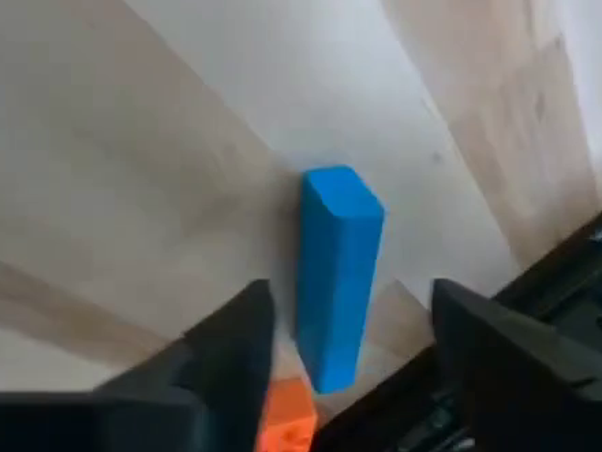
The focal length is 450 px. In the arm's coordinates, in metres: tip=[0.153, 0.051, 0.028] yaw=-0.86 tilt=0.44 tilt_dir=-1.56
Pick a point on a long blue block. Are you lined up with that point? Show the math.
Long blue block: pixel (339, 276)
Going straight down, the gripper lands at: (347, 275)
Gap right in the image ≈ -0.001 m
Gap up in the image ≈ 0.000 m
Image right, in the arm's axes = (cos(yaw), sin(yaw)) = (cos(-0.86), sin(-0.86)) = (0.652, -0.758)
Image up, in the arm's axes = (-sin(yaw), cos(yaw)) = (0.758, 0.652)
Move = gap right × image right + gap up × image up = -0.001 × (0.652, -0.758) + 0.000 × (0.758, 0.652) = (-0.001, 0.001) m
Target = tip + move = (0.153, 0.051) + (-0.001, 0.001) = (0.152, 0.052) m
Length of the move = √((-0.001)² + 0.001²) = 0.001 m
Lined up (within 0.02 m)? 0.001 < 0.02, so yes
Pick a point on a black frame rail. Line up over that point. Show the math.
Black frame rail: pixel (587, 254)
Going straight down, the gripper lands at: (347, 275)
Gap right in the image ≈ 0.125 m
Gap up in the image ≈ -0.046 m (as if seen from straight overhead; perspective puts the point's pixel above the landing spot)
Image right, in the arm's axes = (cos(yaw), sin(yaw)) = (cos(-0.86), sin(-0.86)) = (0.652, -0.758)
Image up, in the arm's axes = (-sin(yaw), cos(yaw)) = (0.758, 0.652)
Move = gap right × image right + gap up × image up = 0.125 × (0.652, -0.758) + (-0.046) × (0.758, 0.652) = (0.047, -0.125) m
Target = tip + move = (0.153, 0.051) + (0.047, -0.125) = (0.200, -0.074) m
Length of the move = √(0.047² + (-0.125)²) = 0.134 m
Already lined up (within 0.02 m)? 0.134 ≥ 0.02, so no
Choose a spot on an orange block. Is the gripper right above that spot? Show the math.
Orange block: pixel (283, 433)
Going straight down, the gripper lands at: (347, 275)
Gap right in the image ≈ -0.018 m
Gap up in the image ≈ -0.085 m
Image right, in the arm's axes = (cos(yaw), sin(yaw)) = (cos(-0.86), sin(-0.86)) = (0.652, -0.758)
Image up, in the arm's axes = (-sin(yaw), cos(yaw)) = (0.758, 0.652)
Move = gap right × image right + gap up × image up = -0.018 × (0.652, -0.758) + (-0.085) × (0.758, 0.652) = (-0.076, -0.042) m
Target = tip + move = (0.153, 0.051) + (-0.076, -0.042) = (0.077, 0.009) m
Length of the move = √((-0.076)² + (-0.042)²) = 0.087 m
Lined up (within 0.02 m)? 0.087 ≥ 0.02, so no
